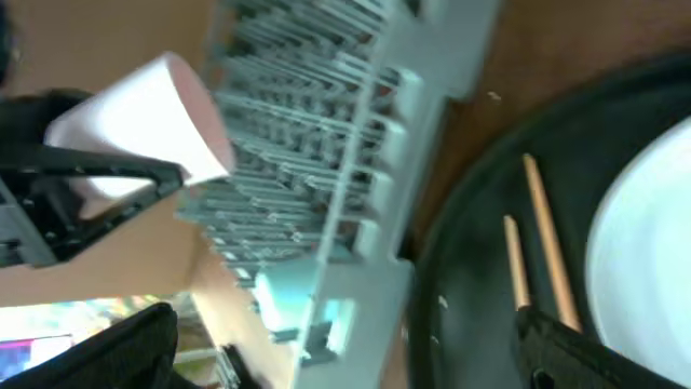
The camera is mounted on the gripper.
Could you estimate how far pixel [591, 316] is from the camera? No need to be exact.
Its depth is about 8 in.
From this vantage point, how far off is pixel [328, 340]? No need to be exact.
12 in.
how much deeper in the frame is pixel [463, 125] than pixel [93, 363]
No need to be exact.
Pixel [463, 125] is farther by 9 in.
